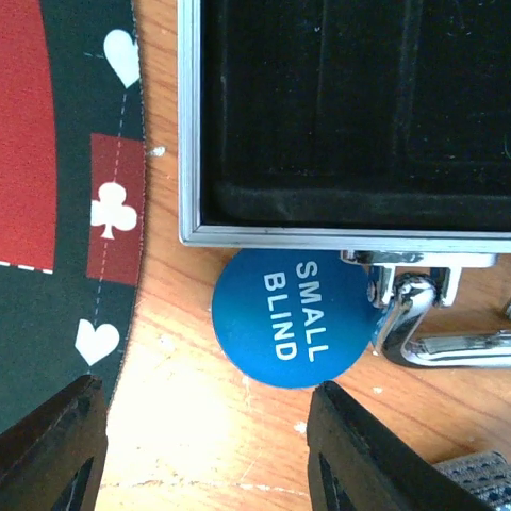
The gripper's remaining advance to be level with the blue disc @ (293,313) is 1.2 in.
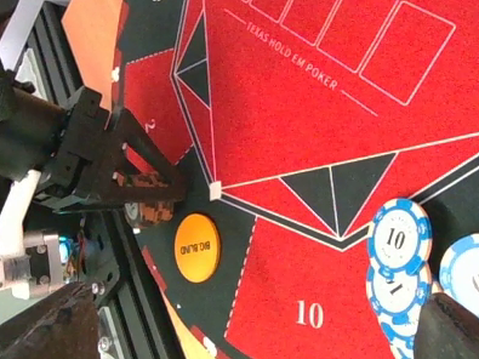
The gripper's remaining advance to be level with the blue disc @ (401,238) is 4.4 in.
